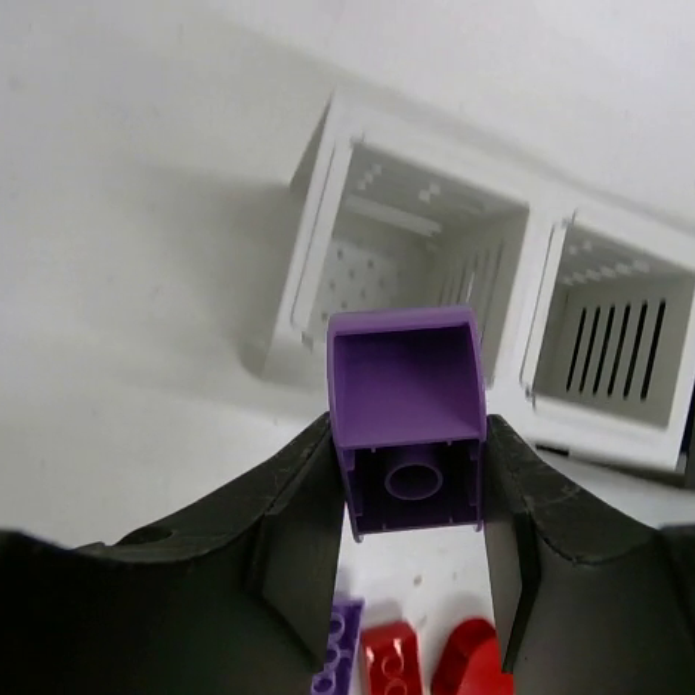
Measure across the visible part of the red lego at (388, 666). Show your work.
Real span ≈ 3.2 cm
Opposite edges: (363, 669), (419, 664)
Span in pixels = sqrt((419 - 363)^2 + (669 - 664)^2) = 56 px
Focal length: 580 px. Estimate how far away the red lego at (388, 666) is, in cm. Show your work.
Depth = focal length * real span / span in pixels = 580 * 3.2 / 56 = 33.1 cm
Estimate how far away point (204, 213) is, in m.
0.310
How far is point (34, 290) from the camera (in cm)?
28.2
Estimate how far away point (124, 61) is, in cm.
29.5
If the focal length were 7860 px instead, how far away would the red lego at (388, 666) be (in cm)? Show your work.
Depth = focal length * real span / span in pixels = 7860 * 3.2 / 56 = 449.1 cm
